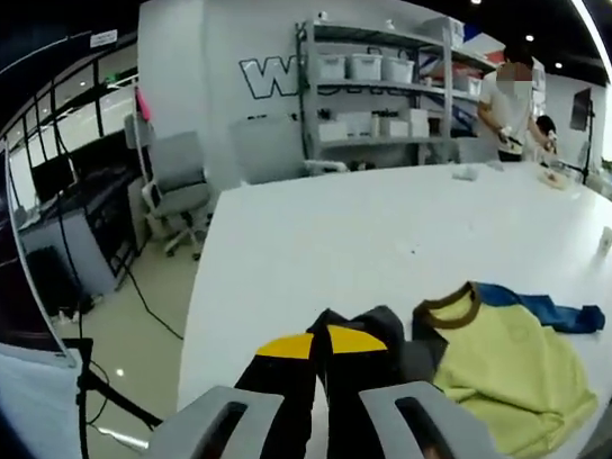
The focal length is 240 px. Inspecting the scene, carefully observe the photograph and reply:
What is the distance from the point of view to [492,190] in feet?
2.520

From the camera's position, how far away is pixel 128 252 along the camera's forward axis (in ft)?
5.685

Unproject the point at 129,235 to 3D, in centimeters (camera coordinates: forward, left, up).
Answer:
(174.5, 160.8, -7.4)

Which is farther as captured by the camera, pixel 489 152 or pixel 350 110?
pixel 350 110

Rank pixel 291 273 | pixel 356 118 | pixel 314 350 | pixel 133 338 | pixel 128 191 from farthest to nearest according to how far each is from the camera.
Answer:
pixel 356 118, pixel 128 191, pixel 133 338, pixel 291 273, pixel 314 350

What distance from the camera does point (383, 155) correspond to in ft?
8.639

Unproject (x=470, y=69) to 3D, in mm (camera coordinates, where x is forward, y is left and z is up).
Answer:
(2229, -2340, 2297)

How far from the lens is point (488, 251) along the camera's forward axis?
45.4 centimetres

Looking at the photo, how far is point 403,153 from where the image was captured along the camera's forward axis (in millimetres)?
2692

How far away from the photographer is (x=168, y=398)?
2.637ft

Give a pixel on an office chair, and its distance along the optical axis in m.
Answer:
[174,192], 1.937 m

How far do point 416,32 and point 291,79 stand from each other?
1.807m

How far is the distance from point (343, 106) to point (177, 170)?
1872 mm

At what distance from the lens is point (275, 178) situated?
1.424 meters

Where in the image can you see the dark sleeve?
[384, 321]

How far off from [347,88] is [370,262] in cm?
247.4

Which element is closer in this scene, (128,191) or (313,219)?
(313,219)

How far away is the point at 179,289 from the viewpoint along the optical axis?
4.937ft

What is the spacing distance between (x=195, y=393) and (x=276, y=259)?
0.329m

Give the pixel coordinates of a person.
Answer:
(511, 98)
